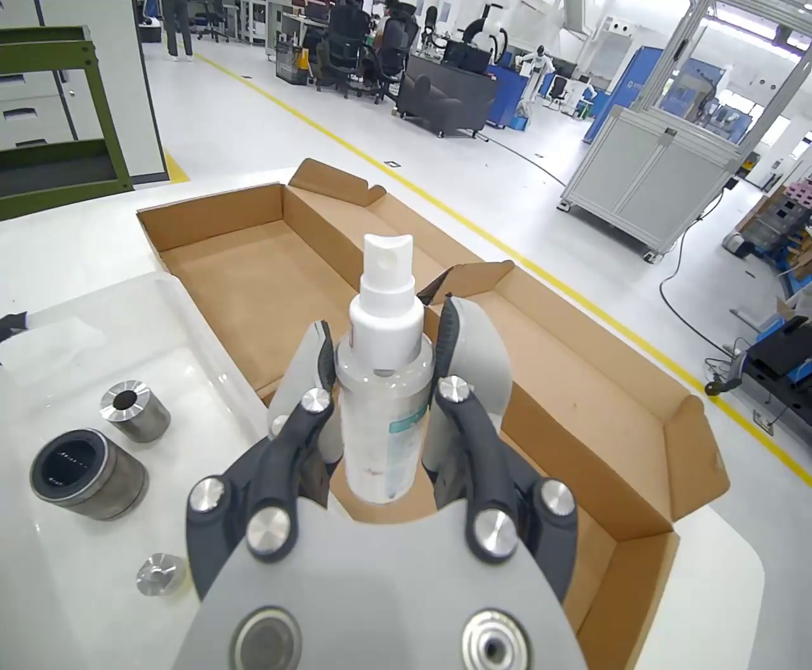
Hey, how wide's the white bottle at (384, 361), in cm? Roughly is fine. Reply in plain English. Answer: Edge to edge, the white bottle at (384, 361) spans 4 centimeters.
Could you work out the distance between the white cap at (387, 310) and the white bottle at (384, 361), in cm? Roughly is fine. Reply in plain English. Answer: The straight-line distance between the white cap at (387, 310) and the white bottle at (384, 361) is 2 centimeters.
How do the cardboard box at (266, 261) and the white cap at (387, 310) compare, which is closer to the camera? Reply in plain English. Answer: Measured from the camera, the closer of the cardboard box at (266, 261) and the white cap at (387, 310) is the white cap.
